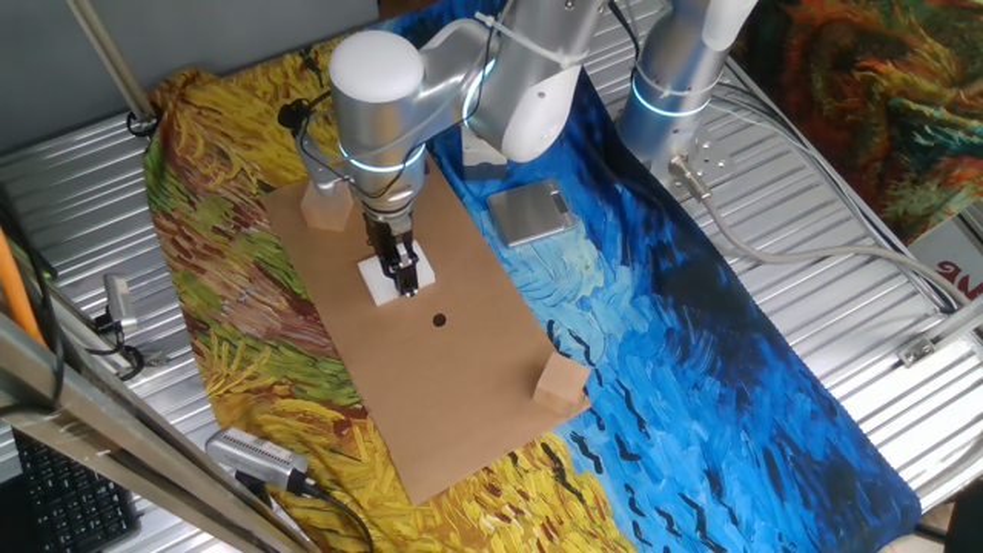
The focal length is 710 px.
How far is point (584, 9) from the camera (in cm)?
67.3
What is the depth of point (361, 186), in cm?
84.1
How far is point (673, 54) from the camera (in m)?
0.993
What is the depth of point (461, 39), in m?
0.769
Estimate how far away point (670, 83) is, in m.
1.033
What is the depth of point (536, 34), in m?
0.692
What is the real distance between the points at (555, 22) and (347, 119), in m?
0.236
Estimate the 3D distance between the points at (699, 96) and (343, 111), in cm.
56.9
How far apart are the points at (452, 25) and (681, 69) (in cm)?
38.5
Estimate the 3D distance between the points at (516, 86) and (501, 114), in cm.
3.5
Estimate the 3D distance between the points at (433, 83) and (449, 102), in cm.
3.5
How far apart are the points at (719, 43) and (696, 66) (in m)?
0.045
